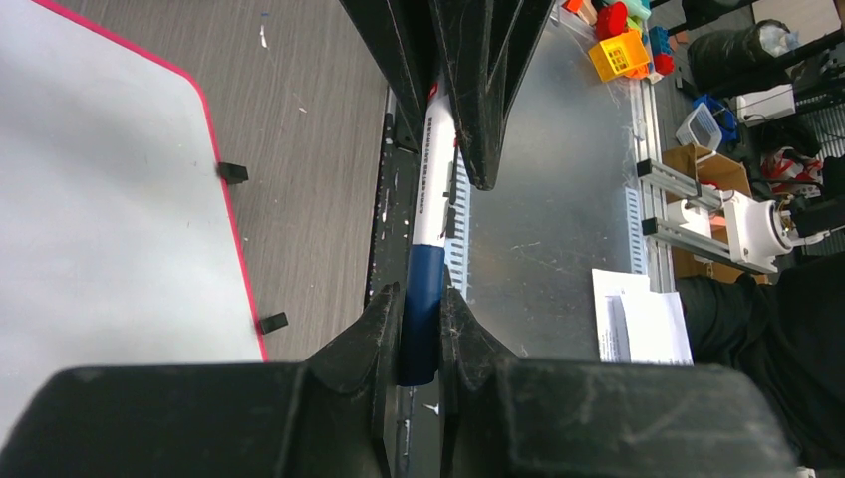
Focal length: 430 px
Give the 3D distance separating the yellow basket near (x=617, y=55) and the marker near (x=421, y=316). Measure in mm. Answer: Looks like 838 mm.
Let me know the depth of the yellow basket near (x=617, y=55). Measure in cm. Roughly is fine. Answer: About 79 cm from the camera.
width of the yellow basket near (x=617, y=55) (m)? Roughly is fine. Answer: 0.07 m, roughly.
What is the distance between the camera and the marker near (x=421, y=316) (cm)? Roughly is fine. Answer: I'd say 13 cm.
